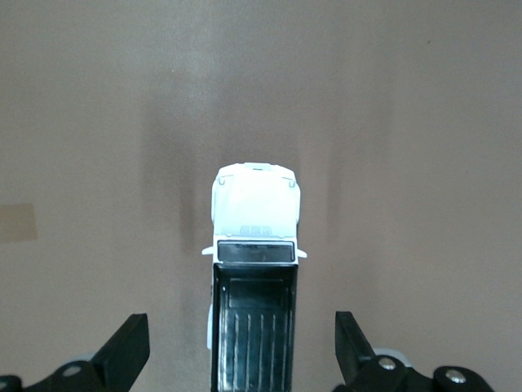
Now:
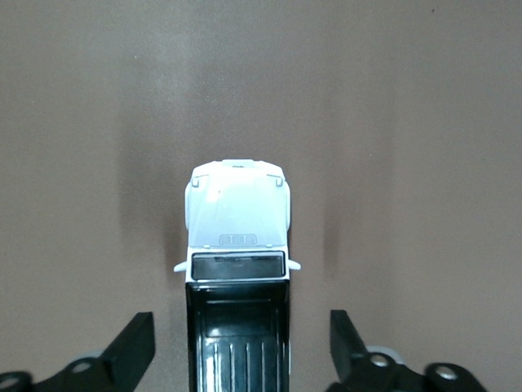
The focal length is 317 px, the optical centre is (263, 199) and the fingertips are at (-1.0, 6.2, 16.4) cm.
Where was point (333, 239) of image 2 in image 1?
[333, 230]
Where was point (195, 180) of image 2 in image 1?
[221, 179]
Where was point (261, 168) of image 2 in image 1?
[277, 171]
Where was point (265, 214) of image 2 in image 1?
[279, 210]
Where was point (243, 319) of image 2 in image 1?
[259, 295]
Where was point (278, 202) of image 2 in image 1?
[290, 201]
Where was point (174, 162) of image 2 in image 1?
[201, 162]
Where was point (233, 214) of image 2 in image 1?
[252, 209]
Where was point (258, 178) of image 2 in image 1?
[274, 180]
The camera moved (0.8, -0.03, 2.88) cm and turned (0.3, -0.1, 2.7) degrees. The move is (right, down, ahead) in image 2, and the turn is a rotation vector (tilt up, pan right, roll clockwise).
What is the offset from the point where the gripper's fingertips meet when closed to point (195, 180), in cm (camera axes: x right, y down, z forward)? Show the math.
Match in image 1: (221, 179)
Lens distortion: small
Without the rotation = (221, 179) rotated by (-0.3, 0.1, -2.7) degrees = (221, 183)
Shift in x = 221 - 195 = 26 px
Pixels from centre = 221 - 263 = -42 px
Depth = (focal length * move right - pixels from centre * move ahead) / shift = (317 * 0.8 - (-42) * 2.88) / 26 = (253.6 - (-120.96)) / 26 = 374.56 / 26 = 14.4 cm
Right of the camera = (x - centre x) * depth / focal length = (195 - 263) * 14.4 / 317 = -3.1 cm
Down from the camera = (y - centre y) * depth / focal length = (180 - 199) * 14.4 / 317 = -0.9 cm
From the fingertips = (right, down, depth) - fingertips = (-3.1, -0.9, 14.4) - (-1.0, 6.2, 16.4) = (-2.1, -7.1, -2.0) cm
Would closing now pinch that exact spot? no
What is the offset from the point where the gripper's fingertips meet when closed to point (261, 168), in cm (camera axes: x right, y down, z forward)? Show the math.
Match in image 1: (277, 171)
Lens distortion: small
Without the rotation = (277, 171) rotated by (-0.3, 0.1, -2.7) degrees = (276, 172)
Shift in x = 276 - 261 = 15 px
Pixels from centre = 276 - 263 = 13 px
Depth = (focal length * move right - pixels from centre * move ahead) / shift = (317 * 0.8 - 13 * 2.88) / 15 = (253.6 - 37.44) / 15 = 216.16 / 15 = 14.4 cm
Right of the camera = (x - centre x) * depth / focal length = (261 - 263) * 14.4 / 317 = -0.1 cm
Down from the camera = (y - centre y) * depth / focal length = (168 - 199) * 14.4 / 317 = -1.4 cm
From the fingertips = (right, down, depth) - fingertips = (-0.1, -1.4, 14.4) - (-1.0, 6.2, 16.4) = (0.9, -7.6, -2.0) cm
Would closing now pinch that exact spot? no
